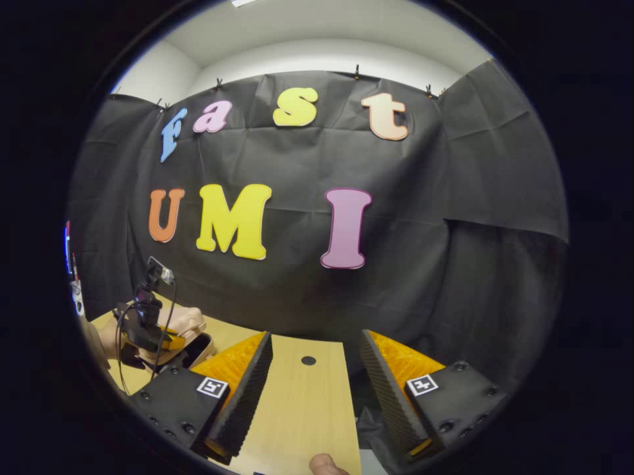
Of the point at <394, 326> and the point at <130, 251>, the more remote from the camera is the point at <130, 251>.
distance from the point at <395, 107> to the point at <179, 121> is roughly 43.6 in
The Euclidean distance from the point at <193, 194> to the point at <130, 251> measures 24.6 in.
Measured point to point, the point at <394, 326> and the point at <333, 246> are 18.0 in apart.
